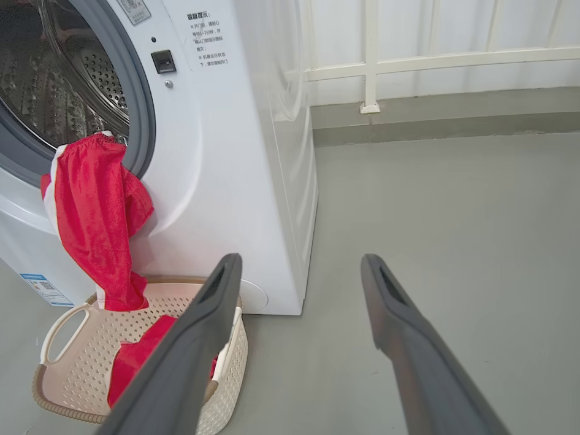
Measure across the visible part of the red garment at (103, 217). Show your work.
Physical size ≈ 26.2 cm
Edge pixels: (69, 145), (146, 305)
Apparent size = √((146 − 69)² + (305 − 145)²) = 178 px
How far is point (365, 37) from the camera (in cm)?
98.7
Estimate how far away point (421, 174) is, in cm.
89.1
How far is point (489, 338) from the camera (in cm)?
48.7
